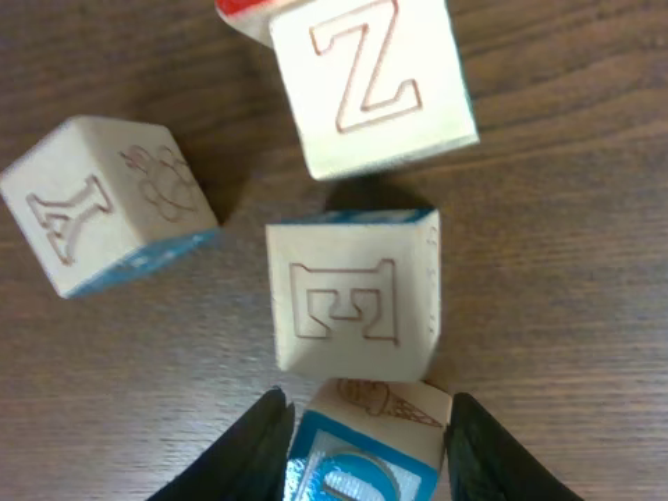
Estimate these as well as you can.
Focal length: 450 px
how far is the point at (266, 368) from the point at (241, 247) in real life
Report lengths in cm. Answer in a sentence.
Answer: Going straight from the point at (241, 247) to the point at (266, 368) covers 3.5 centimeters.
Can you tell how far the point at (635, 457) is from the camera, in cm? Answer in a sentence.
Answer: In camera coordinates, the point at (635, 457) has a depth of 10.2 centimeters.
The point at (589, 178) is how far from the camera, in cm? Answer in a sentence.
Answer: Seen from the camera, the point at (589, 178) lies at a depth of 9.5 centimeters.
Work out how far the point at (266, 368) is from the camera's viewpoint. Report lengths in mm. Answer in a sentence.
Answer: Along the camera's viewing axis, the point at (266, 368) is 130 millimeters out.
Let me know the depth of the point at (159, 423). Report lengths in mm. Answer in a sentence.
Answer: In this image, the depth of the point at (159, 423) is roughly 146 millimeters.
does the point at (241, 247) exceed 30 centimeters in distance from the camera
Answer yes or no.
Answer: No.
